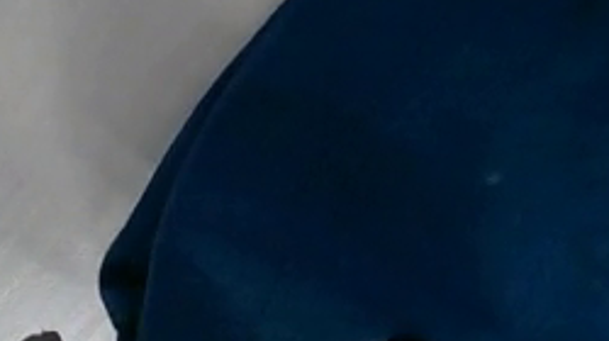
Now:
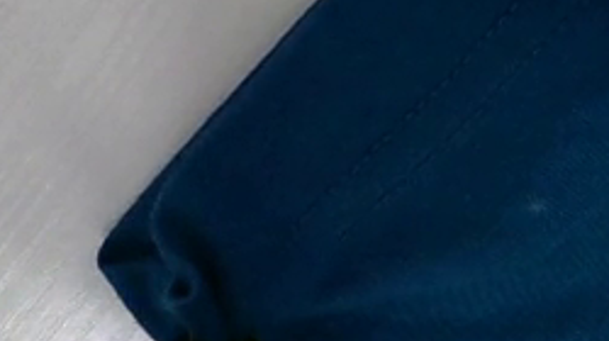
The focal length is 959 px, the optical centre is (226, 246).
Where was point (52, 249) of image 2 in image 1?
[43, 232]
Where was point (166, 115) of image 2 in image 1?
[150, 98]
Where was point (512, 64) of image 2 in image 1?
[461, 47]
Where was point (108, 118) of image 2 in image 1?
[97, 101]
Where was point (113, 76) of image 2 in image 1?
[101, 62]
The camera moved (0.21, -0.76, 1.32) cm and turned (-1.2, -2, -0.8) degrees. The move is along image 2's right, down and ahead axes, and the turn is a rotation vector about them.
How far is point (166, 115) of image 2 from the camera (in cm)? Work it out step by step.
In image 1: (150, 98)
Lens distortion: small
With the camera's turn undone = (150, 98) rotated by (1.2, 2, 0.8) degrees = (186, 77)
Shift in y = 77 − 115 = -38 px
Pixels from centre = 77 − 246 = -169 px
Depth = (focal length × move down − pixels from centre × move ahead) ÷ shift = (959 × (-0.76) − (-169) × 1.32) ÷ (-38) = (-728.84 − (-223.08)) ÷ (-38) = -505.76 ÷ (-38) = 13.3 cm
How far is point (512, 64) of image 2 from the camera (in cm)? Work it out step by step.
In image 1: (461, 47)
Lens distortion: small
With the camera's turn undone = (461, 47) rotated by (1.2, 2, 0.8) degrees = (501, 28)
Shift in y = 28 − 64 = -36 px
Pixels from centre = 28 − 246 = -218 px
Depth = (focal length × move down − pixels from centre × move ahead) ÷ shift = (959 × (-0.76) − (-218) × 1.32) ÷ (-36) = (-728.84 − (-287.76)) ÷ (-36) = -441.08 ÷ (-36) = 12.3 cm
